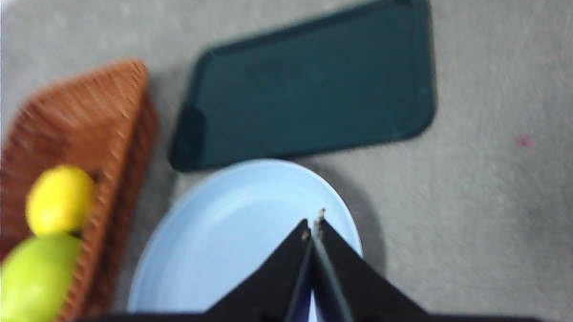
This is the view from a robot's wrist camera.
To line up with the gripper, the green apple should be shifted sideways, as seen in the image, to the right.
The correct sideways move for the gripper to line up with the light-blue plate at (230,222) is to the left.
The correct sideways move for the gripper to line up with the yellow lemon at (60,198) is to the left.
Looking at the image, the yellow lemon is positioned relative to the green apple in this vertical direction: up.
